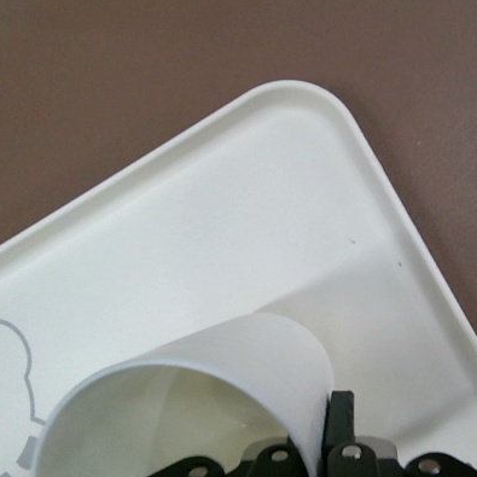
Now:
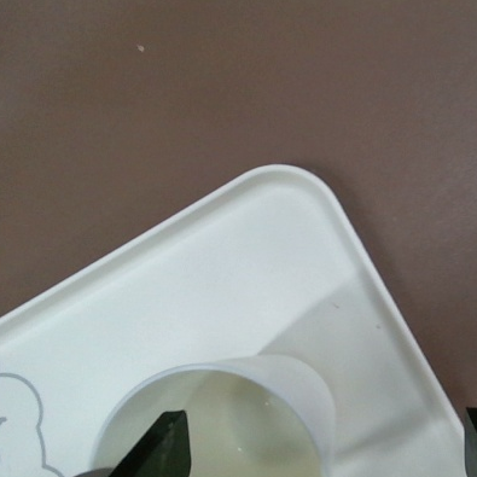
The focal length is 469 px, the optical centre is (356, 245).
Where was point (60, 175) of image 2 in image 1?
[48, 102]
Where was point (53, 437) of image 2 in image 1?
[42, 388]
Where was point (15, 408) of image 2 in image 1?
[1, 356]
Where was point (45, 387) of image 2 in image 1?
[33, 333]
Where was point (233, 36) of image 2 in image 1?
out of view
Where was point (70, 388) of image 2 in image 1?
[60, 334]
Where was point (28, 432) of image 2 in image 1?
[15, 383]
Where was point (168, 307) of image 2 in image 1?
[165, 245]
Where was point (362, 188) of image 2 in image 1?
[384, 110]
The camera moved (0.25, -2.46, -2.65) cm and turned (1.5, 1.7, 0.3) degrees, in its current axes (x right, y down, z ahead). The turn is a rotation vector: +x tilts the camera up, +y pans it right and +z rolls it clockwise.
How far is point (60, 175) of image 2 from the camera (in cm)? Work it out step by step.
Same point in image 1: (48, 102)
Lens distortion: small
Corrected for the turn = (48, 102) rotated by (-1.5, -1.7, -0.3) degrees = (29, 114)
Parallax in y = 114 - 175 = -61 px
Pixels from centre = 114 - 245 = -131 px
Depth = (focal length * move down - pixels from centre * move ahead) / parallax = (469 * (-2.46) - (-131) * (-2.65)) / (-61) = (-1153.74 - 347.15) / (-61) = -1500.89 / (-61) = 24.6 cm
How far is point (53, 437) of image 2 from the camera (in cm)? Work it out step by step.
Same point in image 1: (42, 388)
Lens distortion: small
Corrected for the turn = (42, 388) rotated by (-1.5, -1.7, -0.3) degrees = (19, 406)
Parallax in x = 19 - 53 = -34 px
Pixels from centre = 19 - 356 = -337 px
Depth = (focal length * move right - pixels from centre * move ahead) / parallax = (469 * 0.25 - (-337) * (-2.65)) / (-34) = (117.25 - 893.05) / (-34) = -775.8 / (-34) = 22.8 cm
